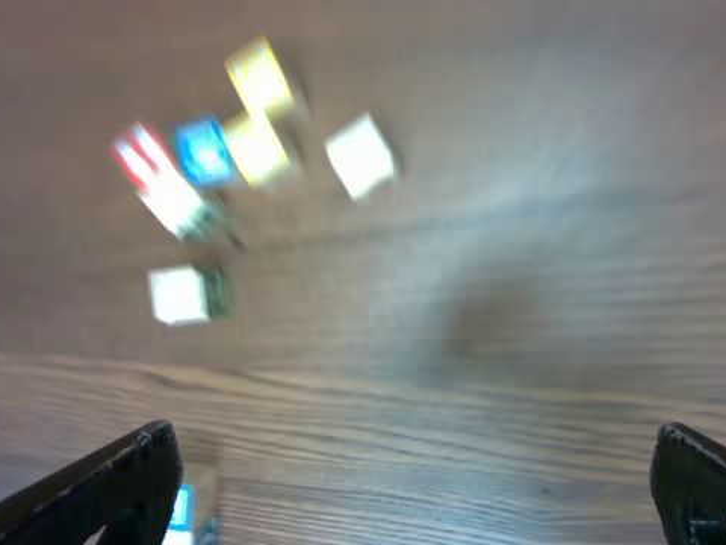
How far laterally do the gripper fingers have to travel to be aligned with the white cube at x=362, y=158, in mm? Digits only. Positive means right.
-30
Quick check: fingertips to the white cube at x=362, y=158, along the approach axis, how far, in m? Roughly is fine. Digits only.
0.21
